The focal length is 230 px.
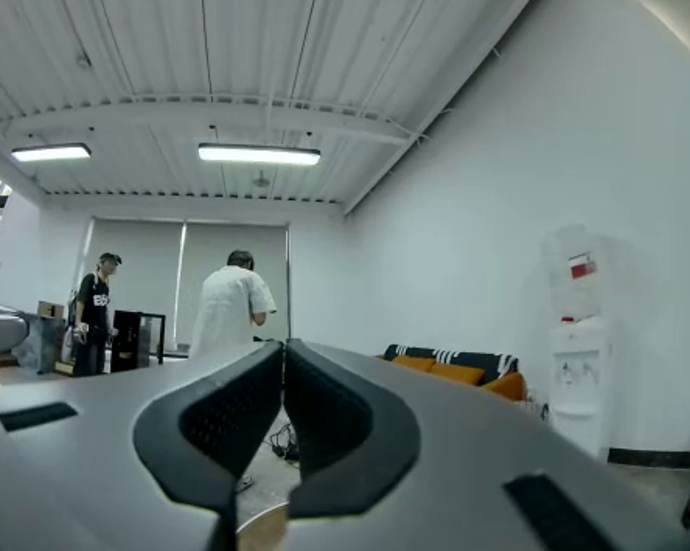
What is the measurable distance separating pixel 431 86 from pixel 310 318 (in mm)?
3253

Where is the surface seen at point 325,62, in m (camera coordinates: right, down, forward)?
(-0.065, -1.624, 1.372)

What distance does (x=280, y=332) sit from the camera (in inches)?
136.59

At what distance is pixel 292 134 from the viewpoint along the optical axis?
210.7 cm

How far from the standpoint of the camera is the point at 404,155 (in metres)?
2.52

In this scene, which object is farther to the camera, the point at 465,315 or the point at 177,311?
the point at 177,311

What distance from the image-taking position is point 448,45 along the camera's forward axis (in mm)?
1300

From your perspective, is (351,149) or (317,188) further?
(317,188)

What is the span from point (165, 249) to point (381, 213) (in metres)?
3.29

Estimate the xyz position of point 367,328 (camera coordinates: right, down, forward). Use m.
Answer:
(0.328, 0.752, 3.451)

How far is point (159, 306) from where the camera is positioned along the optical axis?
112.45 inches

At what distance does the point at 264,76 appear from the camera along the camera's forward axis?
138.5cm

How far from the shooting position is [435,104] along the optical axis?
5.676 feet

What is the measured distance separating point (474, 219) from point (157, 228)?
417.4 centimetres

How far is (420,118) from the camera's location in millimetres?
1970

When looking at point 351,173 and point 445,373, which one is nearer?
point 445,373

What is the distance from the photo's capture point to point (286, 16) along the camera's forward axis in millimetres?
943

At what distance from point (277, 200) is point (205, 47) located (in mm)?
2609

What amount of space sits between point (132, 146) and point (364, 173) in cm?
298.9

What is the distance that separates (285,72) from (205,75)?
0.67 meters

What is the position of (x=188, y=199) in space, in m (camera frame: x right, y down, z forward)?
(-2.456, -1.161, 3.046)
